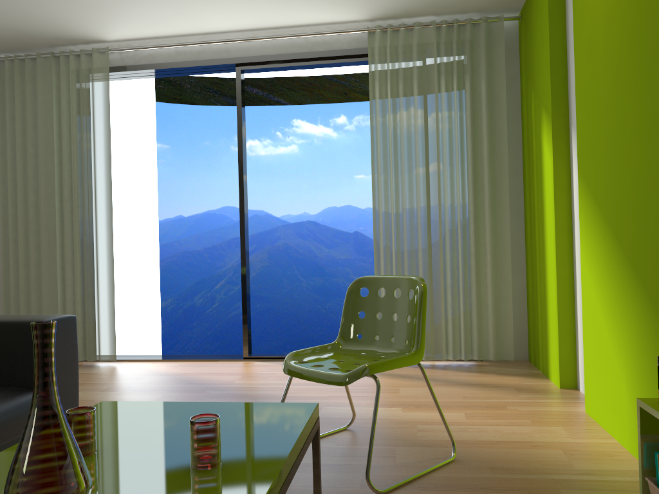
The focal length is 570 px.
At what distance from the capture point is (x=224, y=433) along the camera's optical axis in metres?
1.68

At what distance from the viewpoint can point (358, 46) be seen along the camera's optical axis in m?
4.53

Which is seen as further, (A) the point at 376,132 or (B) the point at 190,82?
(B) the point at 190,82

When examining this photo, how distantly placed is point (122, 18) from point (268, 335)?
24.4 feet

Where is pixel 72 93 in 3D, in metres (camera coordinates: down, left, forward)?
(-1.27, 2.12, 4.71)

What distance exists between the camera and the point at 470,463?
2310mm

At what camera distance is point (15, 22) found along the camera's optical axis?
423cm

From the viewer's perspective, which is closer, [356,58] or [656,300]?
[656,300]

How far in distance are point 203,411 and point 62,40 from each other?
3890 millimetres

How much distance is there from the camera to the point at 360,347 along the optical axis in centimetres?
260

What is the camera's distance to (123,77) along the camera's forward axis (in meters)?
4.95

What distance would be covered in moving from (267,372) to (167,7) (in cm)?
271

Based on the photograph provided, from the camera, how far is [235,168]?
35.5ft

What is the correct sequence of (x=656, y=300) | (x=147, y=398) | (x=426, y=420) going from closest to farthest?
(x=656, y=300) < (x=426, y=420) < (x=147, y=398)

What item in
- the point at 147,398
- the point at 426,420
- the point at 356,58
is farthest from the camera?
the point at 356,58

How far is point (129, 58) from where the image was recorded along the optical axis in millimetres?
4794

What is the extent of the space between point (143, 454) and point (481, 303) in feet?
10.5

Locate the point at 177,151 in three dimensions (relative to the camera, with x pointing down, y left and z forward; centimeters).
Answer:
(-176, 281, 1053)

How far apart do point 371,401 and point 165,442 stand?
1.85 meters

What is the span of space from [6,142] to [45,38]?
3.06 ft

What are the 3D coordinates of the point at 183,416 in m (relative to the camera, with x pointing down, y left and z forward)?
(0.56, 0.48, 1.87)

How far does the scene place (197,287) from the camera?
418 inches

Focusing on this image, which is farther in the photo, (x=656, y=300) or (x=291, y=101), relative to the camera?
(x=291, y=101)
